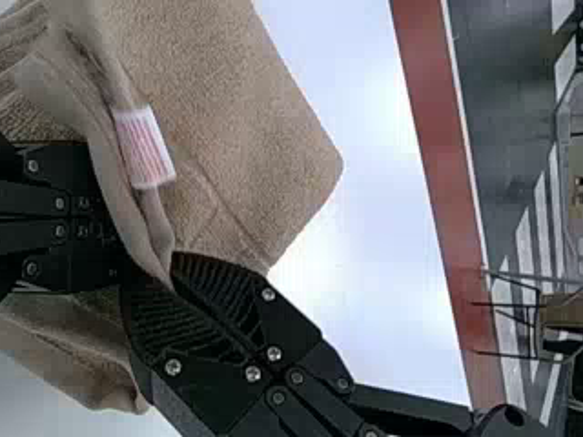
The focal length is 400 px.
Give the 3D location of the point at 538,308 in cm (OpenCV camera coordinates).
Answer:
(178.0, 65.2, 286.0)

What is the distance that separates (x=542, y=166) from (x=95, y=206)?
5733 millimetres

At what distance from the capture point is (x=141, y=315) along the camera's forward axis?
0.462 feet

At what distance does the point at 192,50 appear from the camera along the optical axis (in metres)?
0.199

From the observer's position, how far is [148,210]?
0.151 m

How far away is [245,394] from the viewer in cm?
12.5

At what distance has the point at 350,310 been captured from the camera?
403mm

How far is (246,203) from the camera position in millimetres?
220

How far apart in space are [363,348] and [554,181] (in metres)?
6.161

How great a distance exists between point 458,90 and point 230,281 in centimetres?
311.6

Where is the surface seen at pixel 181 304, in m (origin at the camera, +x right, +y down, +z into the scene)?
(-0.041, 0.032, 0.147)

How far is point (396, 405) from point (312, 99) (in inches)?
10.76

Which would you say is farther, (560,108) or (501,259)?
(560,108)

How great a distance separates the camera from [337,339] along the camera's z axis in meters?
0.390

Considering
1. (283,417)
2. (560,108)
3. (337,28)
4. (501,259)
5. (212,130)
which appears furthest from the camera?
(560,108)

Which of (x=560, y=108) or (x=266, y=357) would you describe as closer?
(x=266, y=357)

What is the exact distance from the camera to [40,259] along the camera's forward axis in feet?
0.411

